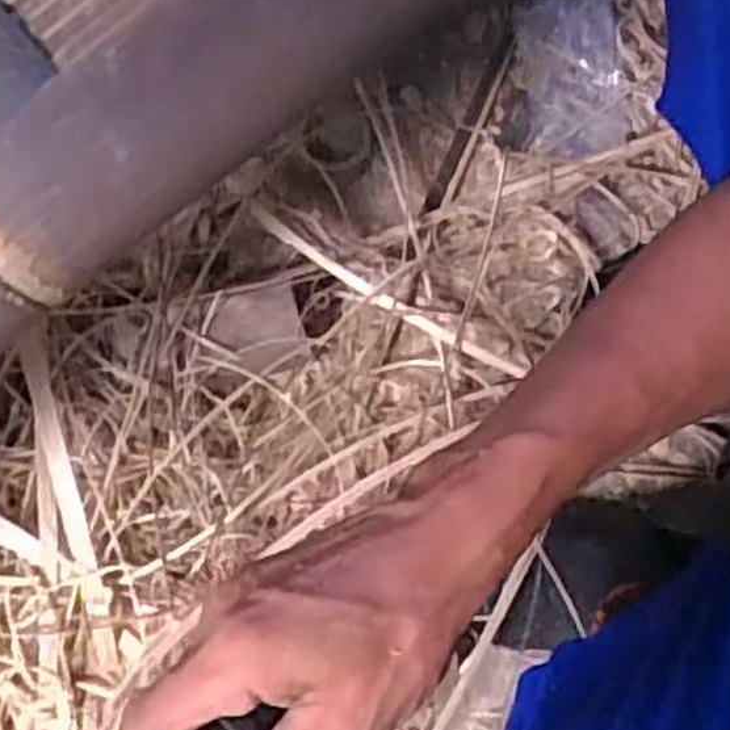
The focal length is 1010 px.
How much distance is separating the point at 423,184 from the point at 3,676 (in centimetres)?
49.1

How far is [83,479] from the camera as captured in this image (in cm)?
73.5

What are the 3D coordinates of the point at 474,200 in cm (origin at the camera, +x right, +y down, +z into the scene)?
(8.9, -13.3, 81.0)

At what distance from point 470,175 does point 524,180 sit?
4.9 centimetres

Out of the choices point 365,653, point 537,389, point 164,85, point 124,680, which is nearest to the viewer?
point 365,653

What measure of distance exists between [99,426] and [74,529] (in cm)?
7.4

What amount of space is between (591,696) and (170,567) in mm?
376

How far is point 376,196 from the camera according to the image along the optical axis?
834 mm

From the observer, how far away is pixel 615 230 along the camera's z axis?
0.806 metres

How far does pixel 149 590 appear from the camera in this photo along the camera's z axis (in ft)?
2.418

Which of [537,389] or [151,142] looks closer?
[537,389]

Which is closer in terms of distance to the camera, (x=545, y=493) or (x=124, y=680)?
(x=545, y=493)

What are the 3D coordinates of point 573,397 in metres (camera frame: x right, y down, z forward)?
(0.079, 0.012, 0.381)

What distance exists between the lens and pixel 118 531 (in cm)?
72.8

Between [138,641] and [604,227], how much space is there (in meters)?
0.472

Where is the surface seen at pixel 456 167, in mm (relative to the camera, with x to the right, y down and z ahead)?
(76, -163, 827)

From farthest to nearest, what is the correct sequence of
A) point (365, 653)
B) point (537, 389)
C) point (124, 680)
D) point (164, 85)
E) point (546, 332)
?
1. point (546, 332)
2. point (124, 680)
3. point (164, 85)
4. point (537, 389)
5. point (365, 653)

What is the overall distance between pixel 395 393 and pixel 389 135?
8.42 inches

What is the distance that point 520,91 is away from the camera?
0.847 meters

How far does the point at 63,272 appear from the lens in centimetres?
46.7

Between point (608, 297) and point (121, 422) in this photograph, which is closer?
point (608, 297)

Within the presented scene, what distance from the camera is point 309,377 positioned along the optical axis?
2.628 feet

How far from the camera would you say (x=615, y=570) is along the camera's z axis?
0.672m
